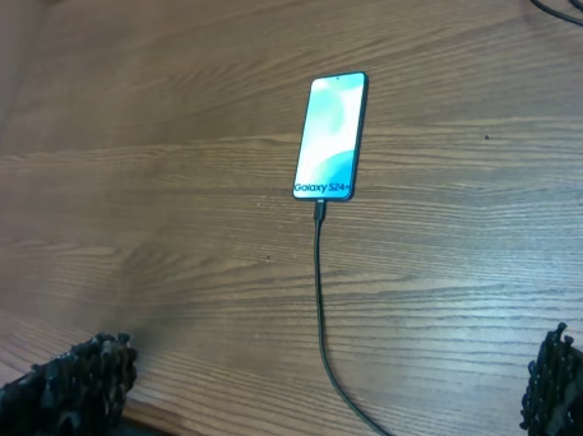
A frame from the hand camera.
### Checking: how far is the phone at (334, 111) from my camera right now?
49 centimetres.

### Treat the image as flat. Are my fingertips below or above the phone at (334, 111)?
Below.

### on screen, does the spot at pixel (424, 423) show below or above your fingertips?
Below.

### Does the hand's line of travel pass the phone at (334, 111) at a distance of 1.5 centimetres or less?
No.

